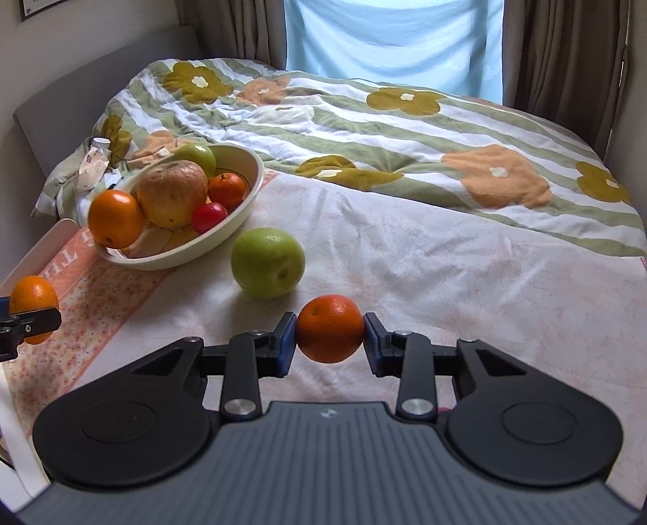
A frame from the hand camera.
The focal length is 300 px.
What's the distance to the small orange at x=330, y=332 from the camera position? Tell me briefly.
Approximately 12.0 cm.
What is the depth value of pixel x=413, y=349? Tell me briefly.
The camera is 8.6 cm from pixel x=413, y=349.
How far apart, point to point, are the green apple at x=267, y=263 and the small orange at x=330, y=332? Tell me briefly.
My estimate is 9.1 cm.
